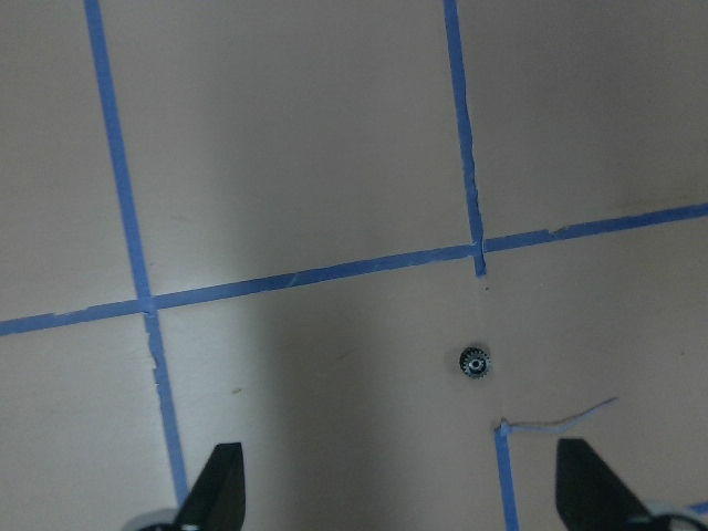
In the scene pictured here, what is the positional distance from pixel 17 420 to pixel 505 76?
42.8cm

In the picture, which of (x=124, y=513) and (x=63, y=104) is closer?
(x=63, y=104)

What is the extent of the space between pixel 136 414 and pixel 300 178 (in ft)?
0.678

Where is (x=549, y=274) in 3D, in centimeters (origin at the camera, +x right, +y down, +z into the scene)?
(14.6, 0.6, 38.9)

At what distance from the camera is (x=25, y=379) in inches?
14.21

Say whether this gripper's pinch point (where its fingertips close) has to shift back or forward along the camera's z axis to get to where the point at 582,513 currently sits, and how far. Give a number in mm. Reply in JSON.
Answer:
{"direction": "back", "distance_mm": 33}

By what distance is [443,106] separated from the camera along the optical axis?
37.1cm

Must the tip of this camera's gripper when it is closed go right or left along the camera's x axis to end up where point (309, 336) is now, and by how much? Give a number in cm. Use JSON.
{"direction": "left", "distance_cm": 4.7}

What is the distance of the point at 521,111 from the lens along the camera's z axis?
37.6 cm

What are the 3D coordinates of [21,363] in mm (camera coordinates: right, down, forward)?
(-236, 67, 360)

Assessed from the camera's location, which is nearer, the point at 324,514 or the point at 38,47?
the point at 38,47

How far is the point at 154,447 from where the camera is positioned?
1.223 feet

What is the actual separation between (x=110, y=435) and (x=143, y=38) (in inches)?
11.02

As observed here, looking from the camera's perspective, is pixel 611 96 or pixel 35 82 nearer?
pixel 35 82

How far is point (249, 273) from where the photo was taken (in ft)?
1.210

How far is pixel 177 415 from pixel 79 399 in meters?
0.069

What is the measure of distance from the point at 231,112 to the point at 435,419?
0.270 meters

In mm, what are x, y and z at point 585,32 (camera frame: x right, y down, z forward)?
(168, -173, 376)

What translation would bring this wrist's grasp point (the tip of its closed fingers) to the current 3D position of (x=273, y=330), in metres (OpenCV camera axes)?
(-0.073, -0.012, 0.214)

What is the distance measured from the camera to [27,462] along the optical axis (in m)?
0.366

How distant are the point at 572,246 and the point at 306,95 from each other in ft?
0.742

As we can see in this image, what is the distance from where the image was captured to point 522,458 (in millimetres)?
400

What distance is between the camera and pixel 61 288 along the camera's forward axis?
35.8 cm

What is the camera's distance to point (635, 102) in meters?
0.384

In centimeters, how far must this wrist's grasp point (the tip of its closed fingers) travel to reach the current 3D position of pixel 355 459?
24.4
